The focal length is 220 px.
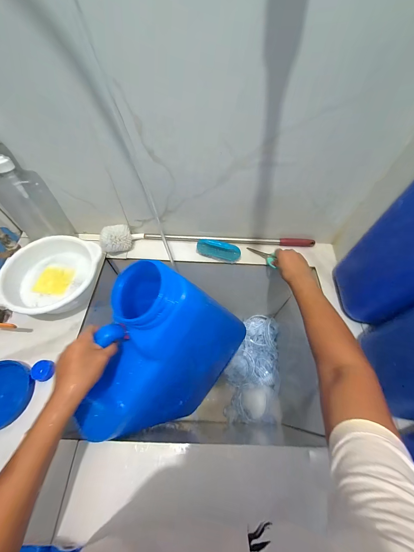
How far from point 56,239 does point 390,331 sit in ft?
2.446

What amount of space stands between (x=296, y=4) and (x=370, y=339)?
558mm

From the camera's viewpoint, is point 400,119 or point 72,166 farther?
point 72,166

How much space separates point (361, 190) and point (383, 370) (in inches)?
14.80

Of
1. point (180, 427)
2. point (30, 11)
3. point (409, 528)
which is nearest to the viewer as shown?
point (409, 528)

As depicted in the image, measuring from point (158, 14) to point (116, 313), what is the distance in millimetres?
462

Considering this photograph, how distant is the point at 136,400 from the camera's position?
0.409m

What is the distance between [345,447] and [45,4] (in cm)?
69.4

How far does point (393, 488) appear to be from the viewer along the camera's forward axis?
17.3 cm

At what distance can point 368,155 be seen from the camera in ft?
1.431

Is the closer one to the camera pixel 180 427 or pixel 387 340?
pixel 387 340

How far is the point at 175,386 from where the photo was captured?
0.478 metres

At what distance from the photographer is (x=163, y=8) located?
319 mm

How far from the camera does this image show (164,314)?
0.375m

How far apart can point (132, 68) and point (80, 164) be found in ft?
0.883

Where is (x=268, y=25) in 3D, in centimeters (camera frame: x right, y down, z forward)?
(8.5, -34.4, 30.5)

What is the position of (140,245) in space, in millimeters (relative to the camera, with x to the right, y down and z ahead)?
(-194, -88, 646)

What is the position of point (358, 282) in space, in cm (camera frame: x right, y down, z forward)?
(33.3, 1.3, 48.7)

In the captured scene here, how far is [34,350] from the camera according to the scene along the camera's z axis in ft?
1.614

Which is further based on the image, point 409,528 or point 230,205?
point 230,205

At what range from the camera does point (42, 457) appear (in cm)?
28.1

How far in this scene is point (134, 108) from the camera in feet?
1.298

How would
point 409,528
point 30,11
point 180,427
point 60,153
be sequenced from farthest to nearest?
point 180,427, point 60,153, point 30,11, point 409,528
